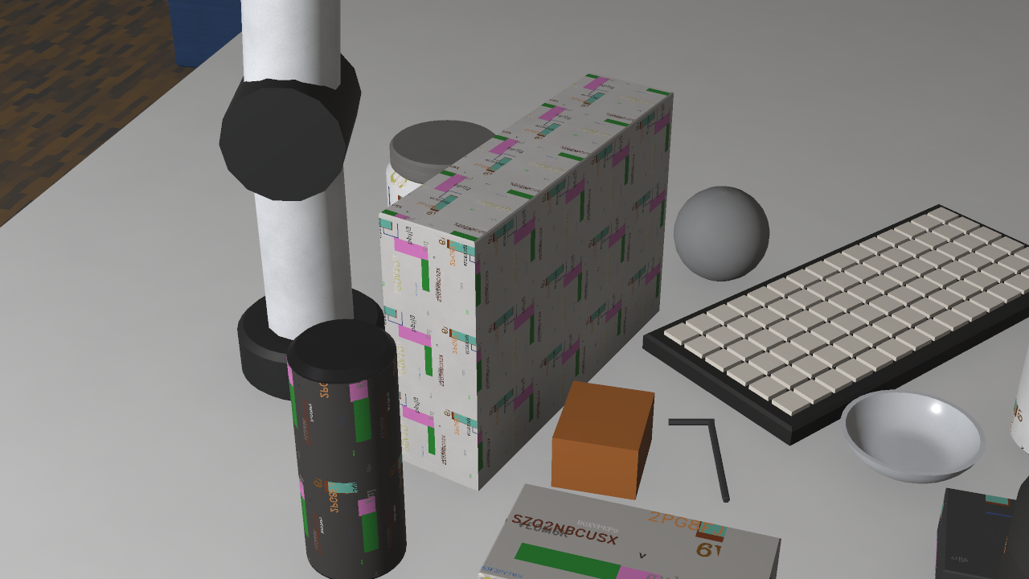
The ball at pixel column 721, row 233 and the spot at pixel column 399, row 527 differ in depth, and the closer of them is the spot at pixel column 399, row 527.
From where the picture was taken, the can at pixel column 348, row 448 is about 26 inches away.
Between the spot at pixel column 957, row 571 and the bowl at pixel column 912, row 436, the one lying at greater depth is the bowl at pixel column 912, row 436.
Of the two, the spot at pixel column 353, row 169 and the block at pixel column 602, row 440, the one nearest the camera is the block at pixel column 602, row 440.
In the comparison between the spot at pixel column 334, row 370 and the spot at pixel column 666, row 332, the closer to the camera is the spot at pixel column 334, row 370.
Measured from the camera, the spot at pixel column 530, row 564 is 24 inches away.
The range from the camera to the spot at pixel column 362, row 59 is 53 inches.
